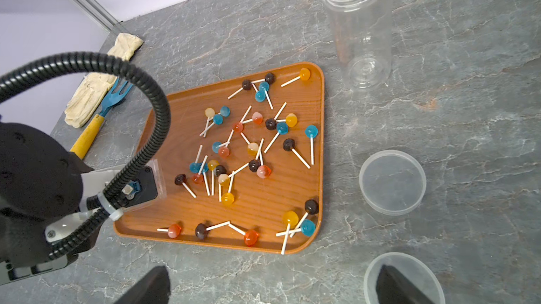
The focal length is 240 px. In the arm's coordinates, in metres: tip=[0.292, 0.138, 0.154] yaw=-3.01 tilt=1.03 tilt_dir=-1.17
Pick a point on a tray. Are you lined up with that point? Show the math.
Tray: pixel (318, 107)
Where the gripper would land if it went straight down: (338, 286)
Offset right in the image ≈ 0.002 m
Offset up in the image ≈ 0.179 m
Image right, in the arm's axes = (cos(yaw), sin(yaw)) = (cos(-3.01), sin(-3.01)) = (-0.991, -0.131)
Image up, in the arm's axes = (-sin(yaw), cos(yaw)) = (0.131, -0.991)
Move = offset right · image right + offset up · image up = 0.002 · (-0.991, -0.131) + 0.179 · (0.131, -0.991) = (0.021, -0.178) m
New position = tip + move = (0.292, 0.138) + (0.021, -0.178) = (0.313, -0.040) m
Length of the move = √(0.021² + (-0.178)²) = 0.179 m
Lined up (within 0.02 m)? 0.179 ≥ 0.02, so no
